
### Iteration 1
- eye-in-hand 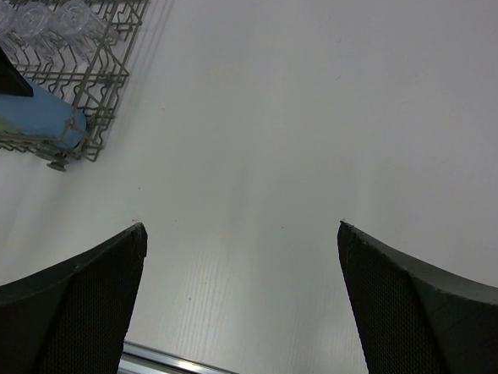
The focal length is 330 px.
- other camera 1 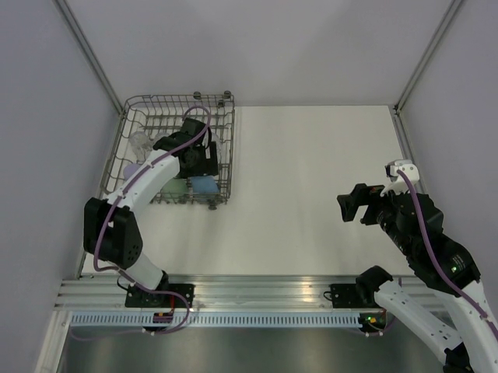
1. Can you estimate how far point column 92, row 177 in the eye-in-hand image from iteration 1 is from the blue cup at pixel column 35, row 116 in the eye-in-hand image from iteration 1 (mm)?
approx 119 mm

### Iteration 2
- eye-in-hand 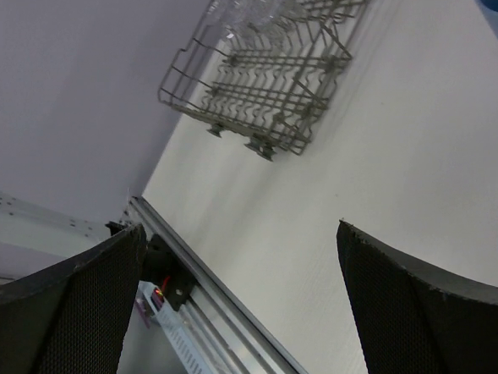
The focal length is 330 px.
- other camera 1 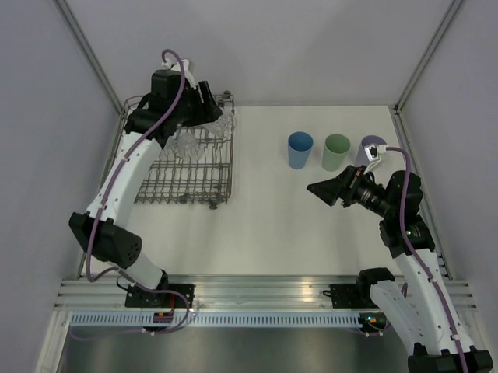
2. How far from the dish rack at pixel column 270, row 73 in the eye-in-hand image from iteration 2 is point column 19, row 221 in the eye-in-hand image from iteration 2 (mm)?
approx 485 mm
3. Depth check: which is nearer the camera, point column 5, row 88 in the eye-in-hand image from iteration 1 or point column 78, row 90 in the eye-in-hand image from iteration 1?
The nearer one is point column 5, row 88 in the eye-in-hand image from iteration 1.
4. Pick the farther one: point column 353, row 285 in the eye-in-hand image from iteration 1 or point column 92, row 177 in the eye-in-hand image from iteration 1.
I'd go with point column 92, row 177 in the eye-in-hand image from iteration 1.
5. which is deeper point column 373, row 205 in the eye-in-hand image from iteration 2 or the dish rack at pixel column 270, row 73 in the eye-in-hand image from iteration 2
The dish rack at pixel column 270, row 73 in the eye-in-hand image from iteration 2 is more distant.
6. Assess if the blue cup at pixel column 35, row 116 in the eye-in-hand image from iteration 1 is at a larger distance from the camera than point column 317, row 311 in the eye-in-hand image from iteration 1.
Yes
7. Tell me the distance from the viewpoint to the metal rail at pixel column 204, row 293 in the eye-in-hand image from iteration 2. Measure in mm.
Looks like 563 mm.
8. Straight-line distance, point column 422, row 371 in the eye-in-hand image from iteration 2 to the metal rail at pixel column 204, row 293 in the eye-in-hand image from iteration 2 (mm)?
Just about 517 mm.
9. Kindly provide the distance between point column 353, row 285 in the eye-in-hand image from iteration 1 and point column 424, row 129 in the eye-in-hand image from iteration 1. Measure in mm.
~381 mm
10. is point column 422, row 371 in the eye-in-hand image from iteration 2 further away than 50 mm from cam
Yes
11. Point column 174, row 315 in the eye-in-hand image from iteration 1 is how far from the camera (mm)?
It's about 426 mm away.
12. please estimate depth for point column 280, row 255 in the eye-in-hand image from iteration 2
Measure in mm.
Depth: 476 mm.
